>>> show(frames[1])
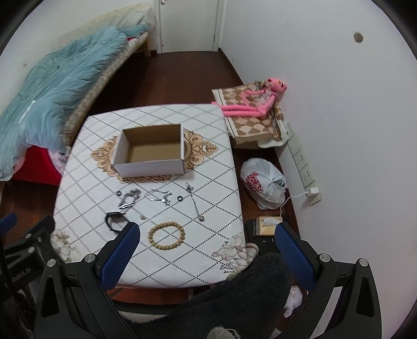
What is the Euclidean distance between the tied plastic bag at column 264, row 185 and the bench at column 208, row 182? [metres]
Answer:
0.408
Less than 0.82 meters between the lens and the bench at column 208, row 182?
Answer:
Yes.
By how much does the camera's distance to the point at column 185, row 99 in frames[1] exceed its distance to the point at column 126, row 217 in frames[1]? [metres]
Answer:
0.915
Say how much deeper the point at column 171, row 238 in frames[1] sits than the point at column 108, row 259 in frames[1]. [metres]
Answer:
0.281
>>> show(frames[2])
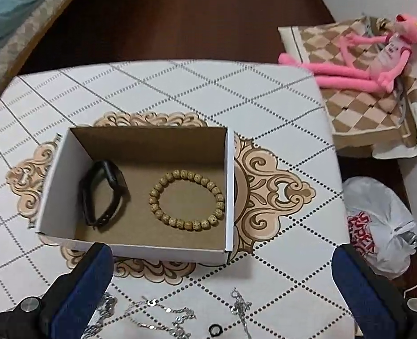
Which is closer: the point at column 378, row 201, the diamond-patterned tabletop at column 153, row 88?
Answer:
diamond-patterned tabletop at column 153, row 88
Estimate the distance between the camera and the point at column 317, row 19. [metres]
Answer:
1.241
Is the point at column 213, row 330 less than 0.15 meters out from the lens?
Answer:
No.
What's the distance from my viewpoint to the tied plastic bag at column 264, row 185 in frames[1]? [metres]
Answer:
0.725
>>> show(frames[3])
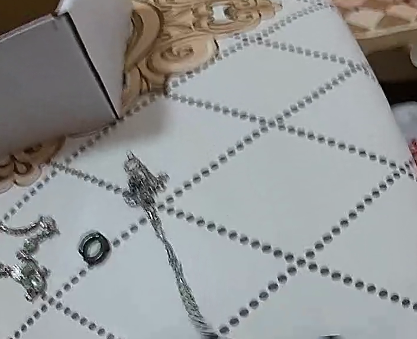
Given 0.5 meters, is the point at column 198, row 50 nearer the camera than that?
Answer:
Yes.
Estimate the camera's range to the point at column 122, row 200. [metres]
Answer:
0.161
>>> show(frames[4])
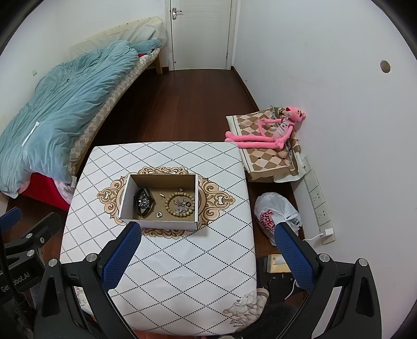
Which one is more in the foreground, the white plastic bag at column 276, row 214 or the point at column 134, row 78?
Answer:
white plastic bag at column 276, row 214
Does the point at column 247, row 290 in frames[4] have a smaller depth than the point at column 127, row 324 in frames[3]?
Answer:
No.
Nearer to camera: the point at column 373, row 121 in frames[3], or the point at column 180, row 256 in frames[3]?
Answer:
point at column 180, row 256 in frames[3]
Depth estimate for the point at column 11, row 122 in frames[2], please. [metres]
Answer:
0.376
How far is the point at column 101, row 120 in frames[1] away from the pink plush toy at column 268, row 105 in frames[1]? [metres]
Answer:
0.804
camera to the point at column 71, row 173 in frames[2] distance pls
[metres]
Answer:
0.279
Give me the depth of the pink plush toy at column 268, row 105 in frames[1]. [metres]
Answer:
0.756
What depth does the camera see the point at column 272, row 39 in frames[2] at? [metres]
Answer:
1.141
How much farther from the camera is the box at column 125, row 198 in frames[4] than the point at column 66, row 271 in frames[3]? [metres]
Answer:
0.203
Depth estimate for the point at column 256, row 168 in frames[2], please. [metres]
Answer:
0.322
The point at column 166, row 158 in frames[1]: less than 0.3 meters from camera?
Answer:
No.
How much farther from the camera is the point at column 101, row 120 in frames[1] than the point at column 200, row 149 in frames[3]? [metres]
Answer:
0.341
